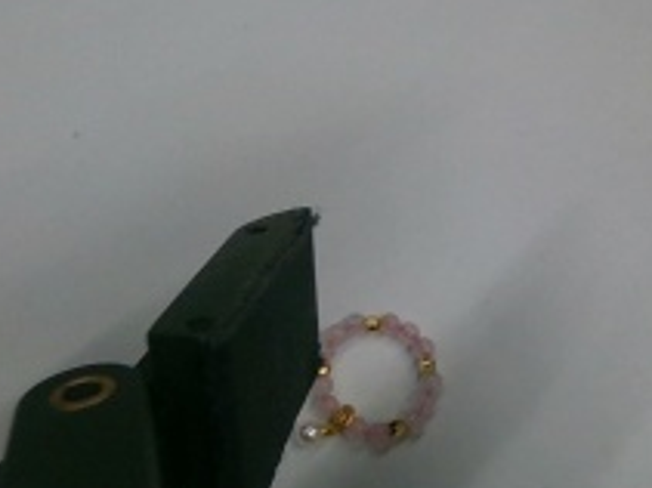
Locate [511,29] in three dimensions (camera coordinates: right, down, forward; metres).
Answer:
(0.058, -0.068, 0.201)

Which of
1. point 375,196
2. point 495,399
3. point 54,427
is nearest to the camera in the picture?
point 54,427

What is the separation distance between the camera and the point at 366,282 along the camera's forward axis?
0.16m

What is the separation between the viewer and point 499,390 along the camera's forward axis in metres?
0.15

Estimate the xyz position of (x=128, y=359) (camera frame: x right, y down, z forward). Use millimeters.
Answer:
(-38, 23, 145)

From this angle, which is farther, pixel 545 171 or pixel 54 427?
pixel 545 171

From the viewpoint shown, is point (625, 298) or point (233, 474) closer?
point (233, 474)

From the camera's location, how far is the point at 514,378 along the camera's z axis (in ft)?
0.48

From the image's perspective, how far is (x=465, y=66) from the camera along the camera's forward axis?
0.19m

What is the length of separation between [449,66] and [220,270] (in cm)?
13.0

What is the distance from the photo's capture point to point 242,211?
0.535 ft

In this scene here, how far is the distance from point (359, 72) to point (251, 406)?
12.9 cm

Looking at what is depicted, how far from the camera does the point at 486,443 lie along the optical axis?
0.14m

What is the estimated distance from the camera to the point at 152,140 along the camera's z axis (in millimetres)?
171

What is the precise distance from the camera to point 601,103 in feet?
0.62

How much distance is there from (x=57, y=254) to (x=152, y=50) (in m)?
0.06

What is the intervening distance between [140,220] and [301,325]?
7.8 centimetres
